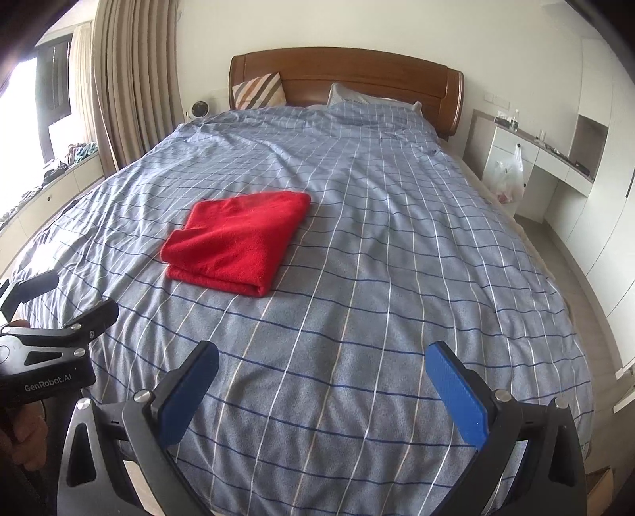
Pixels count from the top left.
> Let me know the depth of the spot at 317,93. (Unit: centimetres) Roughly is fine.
Its depth is about 141 centimetres.
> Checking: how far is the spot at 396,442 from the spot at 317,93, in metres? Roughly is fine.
roughly 1.90 metres
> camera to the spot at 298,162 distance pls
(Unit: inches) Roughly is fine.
That's 26 inches.
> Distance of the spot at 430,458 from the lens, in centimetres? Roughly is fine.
Its depth is about 17 centimetres.
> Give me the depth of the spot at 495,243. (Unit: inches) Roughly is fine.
The camera is 15 inches from the spot at 495,243.
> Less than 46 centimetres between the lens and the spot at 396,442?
Yes.
